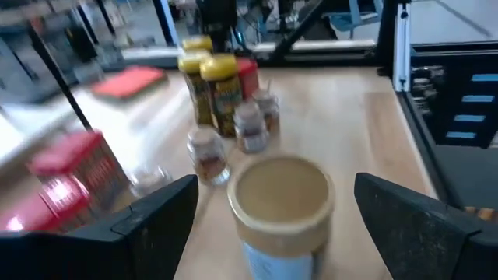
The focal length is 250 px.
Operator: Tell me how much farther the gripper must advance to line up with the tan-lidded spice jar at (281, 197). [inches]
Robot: 0.8
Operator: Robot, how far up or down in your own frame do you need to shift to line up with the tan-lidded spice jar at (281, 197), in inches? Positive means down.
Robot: 0.8
